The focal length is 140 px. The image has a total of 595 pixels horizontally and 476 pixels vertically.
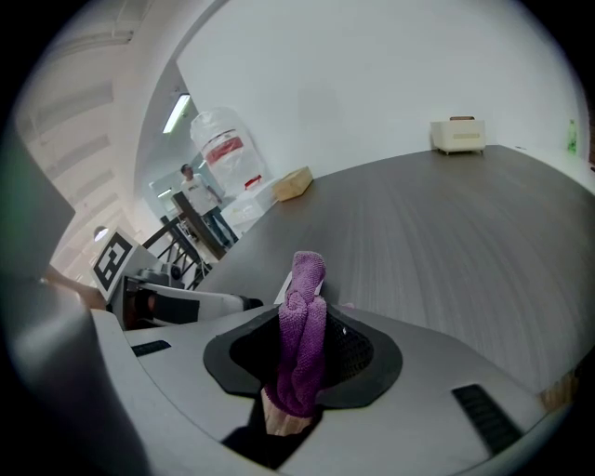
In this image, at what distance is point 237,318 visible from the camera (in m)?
0.07

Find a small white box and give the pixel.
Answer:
[458,134]

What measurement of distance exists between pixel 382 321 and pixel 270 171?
0.86 m

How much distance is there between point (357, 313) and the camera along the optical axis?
82 mm

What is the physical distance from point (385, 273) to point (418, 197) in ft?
0.67

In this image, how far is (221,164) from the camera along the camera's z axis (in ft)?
1.80

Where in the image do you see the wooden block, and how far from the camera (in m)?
[293,182], 0.544 m

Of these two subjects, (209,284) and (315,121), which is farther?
(315,121)

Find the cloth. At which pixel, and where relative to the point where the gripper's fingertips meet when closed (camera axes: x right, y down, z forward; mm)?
[303,339], offset (7, 16, -27)

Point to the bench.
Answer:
(445, 233)

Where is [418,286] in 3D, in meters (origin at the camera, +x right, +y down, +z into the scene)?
(0.122, 0.054, 0.119)

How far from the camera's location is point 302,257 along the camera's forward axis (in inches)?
4.38

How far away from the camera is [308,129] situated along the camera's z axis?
1.909 ft

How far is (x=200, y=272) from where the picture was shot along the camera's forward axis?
6.104 ft

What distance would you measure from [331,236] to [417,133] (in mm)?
656

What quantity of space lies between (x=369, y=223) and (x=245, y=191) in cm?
61.8

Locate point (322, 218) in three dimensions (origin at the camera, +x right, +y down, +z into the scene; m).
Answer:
(0.044, -0.039, 0.327)

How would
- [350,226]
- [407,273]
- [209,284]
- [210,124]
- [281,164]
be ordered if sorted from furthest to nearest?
[281,164], [210,124], [209,284], [350,226], [407,273]

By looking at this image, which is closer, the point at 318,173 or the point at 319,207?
the point at 319,207

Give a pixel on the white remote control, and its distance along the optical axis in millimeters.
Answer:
(280,295), 191 millimeters

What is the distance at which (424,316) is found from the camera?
0.309 ft

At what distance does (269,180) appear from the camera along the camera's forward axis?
747 mm
